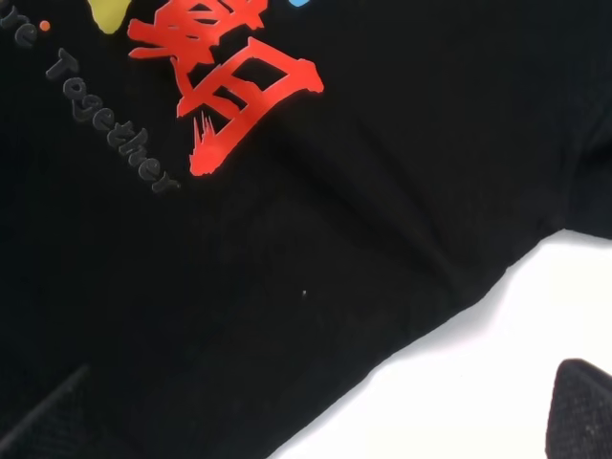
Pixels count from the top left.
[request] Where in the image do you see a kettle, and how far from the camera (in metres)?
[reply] I can't see the kettle here.
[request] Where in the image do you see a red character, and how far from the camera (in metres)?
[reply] (225, 86), 0.23 m
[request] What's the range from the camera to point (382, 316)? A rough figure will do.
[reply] ~0.24 m
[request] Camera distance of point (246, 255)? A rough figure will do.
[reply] ~0.24 m
